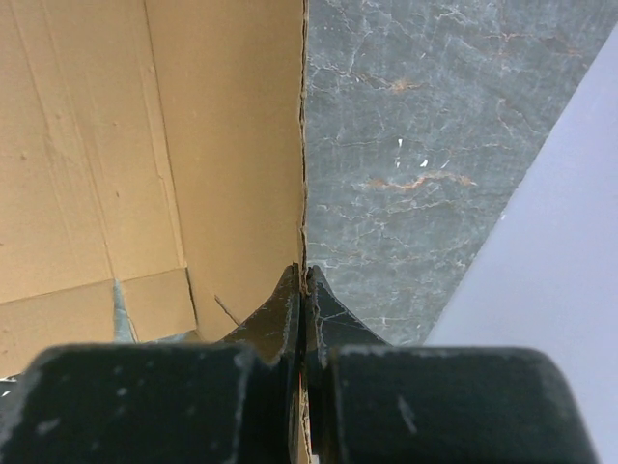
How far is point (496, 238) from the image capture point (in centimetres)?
54.6

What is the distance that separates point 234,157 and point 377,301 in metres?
0.34

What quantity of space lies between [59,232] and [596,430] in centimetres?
58.5

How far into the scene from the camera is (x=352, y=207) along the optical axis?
0.41 meters

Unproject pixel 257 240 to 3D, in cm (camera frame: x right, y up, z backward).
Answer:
(-2.7, -0.4, -19.6)

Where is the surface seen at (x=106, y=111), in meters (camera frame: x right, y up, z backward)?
(-0.143, 0.086, -0.264)

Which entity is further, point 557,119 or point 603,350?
point 557,119

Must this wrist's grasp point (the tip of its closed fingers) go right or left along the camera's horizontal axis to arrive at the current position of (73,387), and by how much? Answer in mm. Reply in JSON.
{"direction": "left", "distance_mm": 18}

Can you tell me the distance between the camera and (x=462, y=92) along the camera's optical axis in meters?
0.41

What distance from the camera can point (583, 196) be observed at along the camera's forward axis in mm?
495

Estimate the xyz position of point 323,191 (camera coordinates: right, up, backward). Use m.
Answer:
(0.014, 0.041, -0.380)

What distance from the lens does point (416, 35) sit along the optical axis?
36.0 cm

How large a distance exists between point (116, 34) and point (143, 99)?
0.04m

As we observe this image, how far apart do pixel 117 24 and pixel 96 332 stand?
0.765ft

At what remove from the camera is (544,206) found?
0.53m

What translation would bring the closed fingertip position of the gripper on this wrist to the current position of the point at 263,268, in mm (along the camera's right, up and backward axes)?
(-22, -1, -46)

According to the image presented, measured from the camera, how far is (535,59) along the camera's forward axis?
44.6 cm

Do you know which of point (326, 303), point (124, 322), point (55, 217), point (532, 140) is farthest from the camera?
point (532, 140)

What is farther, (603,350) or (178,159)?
(603,350)

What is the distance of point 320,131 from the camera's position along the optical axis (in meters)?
0.35

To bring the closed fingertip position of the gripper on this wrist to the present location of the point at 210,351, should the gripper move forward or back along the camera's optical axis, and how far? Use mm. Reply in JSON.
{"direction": "back", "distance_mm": 115}

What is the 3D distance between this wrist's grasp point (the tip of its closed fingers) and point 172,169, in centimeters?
19.1

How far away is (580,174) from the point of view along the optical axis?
0.50 meters

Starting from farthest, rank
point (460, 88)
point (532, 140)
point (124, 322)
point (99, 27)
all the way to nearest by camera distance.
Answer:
point (532, 140), point (460, 88), point (124, 322), point (99, 27)

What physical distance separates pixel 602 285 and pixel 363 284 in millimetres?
292

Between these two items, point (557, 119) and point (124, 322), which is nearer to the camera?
point (124, 322)

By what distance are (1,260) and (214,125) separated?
0.20m
